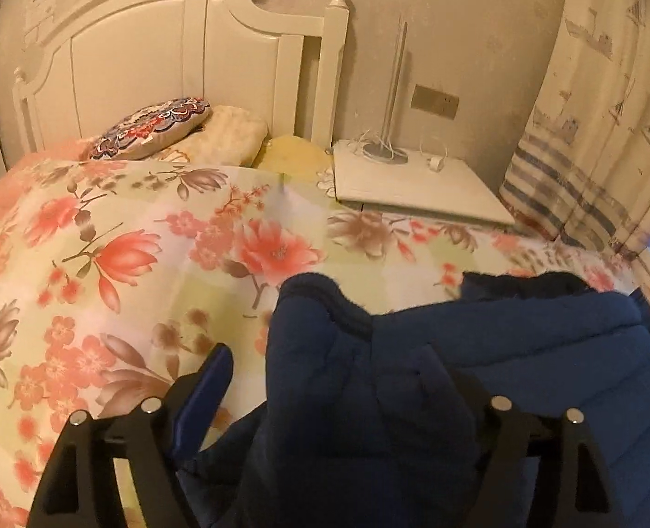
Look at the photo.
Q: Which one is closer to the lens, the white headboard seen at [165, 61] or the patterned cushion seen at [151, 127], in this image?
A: The patterned cushion.
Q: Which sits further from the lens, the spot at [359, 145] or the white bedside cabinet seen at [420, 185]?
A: The spot at [359, 145].
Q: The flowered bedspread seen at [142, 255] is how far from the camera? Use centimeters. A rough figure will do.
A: 17 centimeters.
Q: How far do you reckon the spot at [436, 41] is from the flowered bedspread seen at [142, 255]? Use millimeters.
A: 1013 millimeters.
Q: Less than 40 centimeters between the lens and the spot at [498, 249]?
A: Yes.
